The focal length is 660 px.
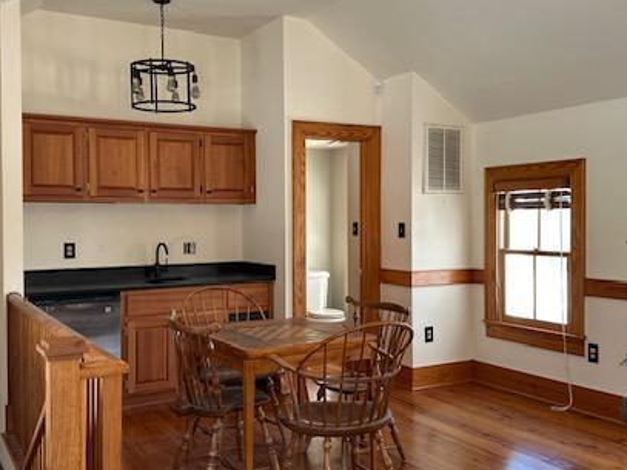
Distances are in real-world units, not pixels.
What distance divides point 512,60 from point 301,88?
166cm

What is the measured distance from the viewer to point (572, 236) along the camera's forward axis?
4.83 m

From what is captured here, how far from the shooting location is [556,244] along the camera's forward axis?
5.02m

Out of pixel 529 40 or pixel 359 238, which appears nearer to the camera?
pixel 529 40

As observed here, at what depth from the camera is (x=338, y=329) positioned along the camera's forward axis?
12.5 feet

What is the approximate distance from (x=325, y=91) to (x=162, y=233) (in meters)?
1.82

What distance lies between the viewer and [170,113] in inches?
202

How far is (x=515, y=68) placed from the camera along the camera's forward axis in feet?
15.5

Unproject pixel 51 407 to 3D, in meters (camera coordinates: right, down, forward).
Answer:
(-0.80, 0.52, 2.02)

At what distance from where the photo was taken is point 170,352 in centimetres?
504

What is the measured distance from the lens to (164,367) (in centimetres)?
502

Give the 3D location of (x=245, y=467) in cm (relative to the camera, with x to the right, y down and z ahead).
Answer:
(-33, 113, 324)

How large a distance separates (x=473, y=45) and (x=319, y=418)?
9.55ft

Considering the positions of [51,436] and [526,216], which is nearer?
[51,436]

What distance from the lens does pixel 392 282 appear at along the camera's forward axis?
558 cm

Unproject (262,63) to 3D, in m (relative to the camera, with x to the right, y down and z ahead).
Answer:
(-0.43, -1.46, 5.62)

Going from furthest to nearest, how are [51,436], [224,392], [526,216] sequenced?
[526,216] > [224,392] > [51,436]

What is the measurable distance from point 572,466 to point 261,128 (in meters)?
3.46

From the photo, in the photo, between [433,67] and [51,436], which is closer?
[51,436]

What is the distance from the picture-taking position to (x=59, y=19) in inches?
202

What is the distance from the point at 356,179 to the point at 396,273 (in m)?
1.11

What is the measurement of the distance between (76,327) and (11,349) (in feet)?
2.62

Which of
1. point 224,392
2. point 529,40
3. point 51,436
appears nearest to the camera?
point 51,436
